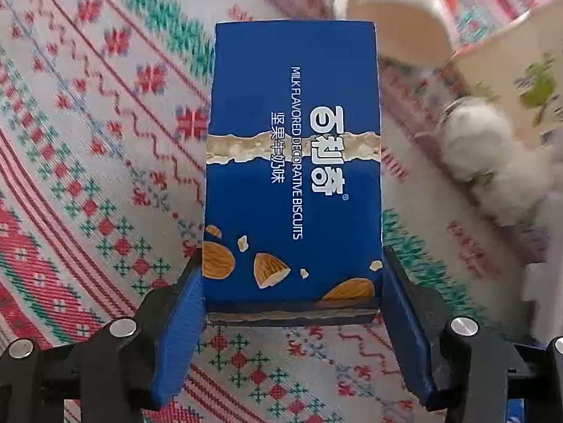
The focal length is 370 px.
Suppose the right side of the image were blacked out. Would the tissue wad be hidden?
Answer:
Yes
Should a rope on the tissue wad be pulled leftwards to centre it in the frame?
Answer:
Yes
